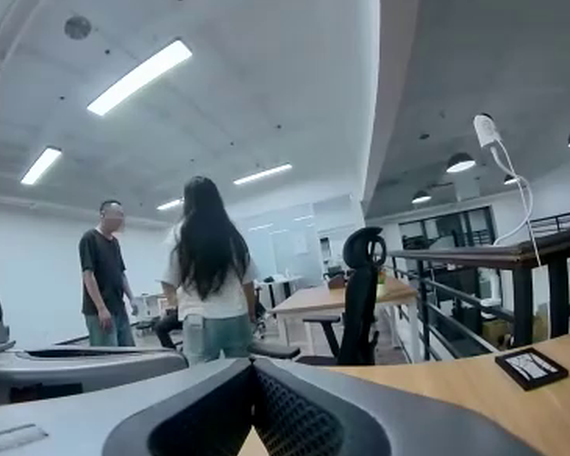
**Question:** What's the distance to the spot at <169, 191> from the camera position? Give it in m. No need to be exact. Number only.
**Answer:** 5.6

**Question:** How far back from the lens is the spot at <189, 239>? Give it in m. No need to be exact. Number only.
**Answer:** 1.1

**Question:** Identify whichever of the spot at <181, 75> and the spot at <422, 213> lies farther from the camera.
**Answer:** spot at <422, 213>

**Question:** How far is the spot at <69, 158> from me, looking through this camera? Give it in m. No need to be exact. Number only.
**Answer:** 3.2

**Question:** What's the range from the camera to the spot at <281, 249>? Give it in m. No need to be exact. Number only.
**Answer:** 5.2

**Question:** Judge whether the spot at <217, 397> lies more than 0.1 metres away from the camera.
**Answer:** no

